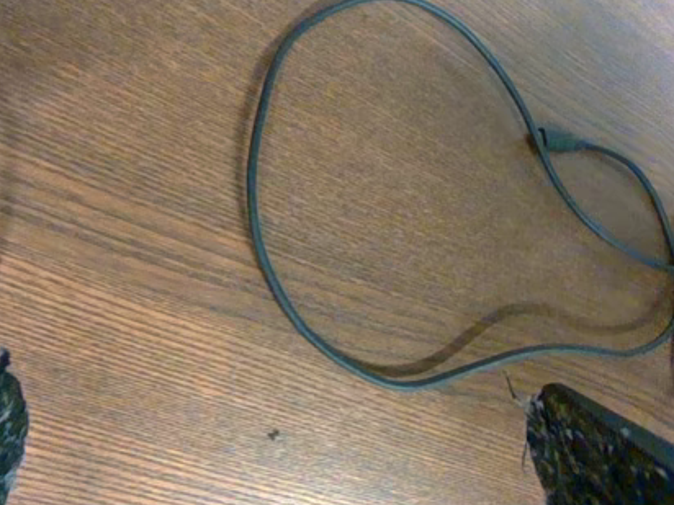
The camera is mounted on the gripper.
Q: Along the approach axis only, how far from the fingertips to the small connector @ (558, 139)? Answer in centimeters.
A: Approximately 22.9 centimetres.
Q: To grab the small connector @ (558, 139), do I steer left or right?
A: Right!
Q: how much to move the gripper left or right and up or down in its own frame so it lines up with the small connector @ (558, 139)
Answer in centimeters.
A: 15.8 centimetres right and 2.2 centimetres down.
